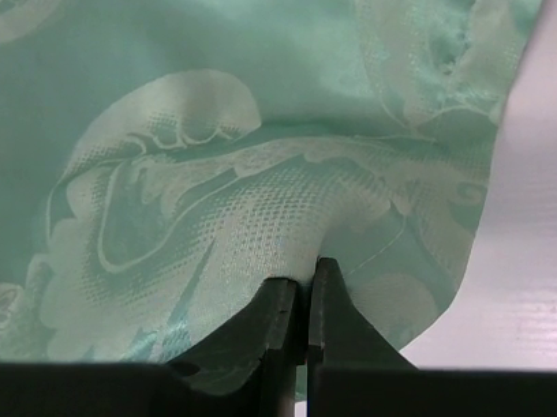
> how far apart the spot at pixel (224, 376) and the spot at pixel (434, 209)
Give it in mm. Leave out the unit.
200
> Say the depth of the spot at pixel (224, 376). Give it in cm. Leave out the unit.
7.2
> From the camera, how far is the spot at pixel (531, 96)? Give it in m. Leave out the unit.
0.250
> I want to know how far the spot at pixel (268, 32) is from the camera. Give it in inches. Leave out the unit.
10.6
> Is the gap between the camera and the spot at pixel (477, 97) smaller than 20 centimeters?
No.
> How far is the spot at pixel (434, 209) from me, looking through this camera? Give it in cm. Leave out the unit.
25.3
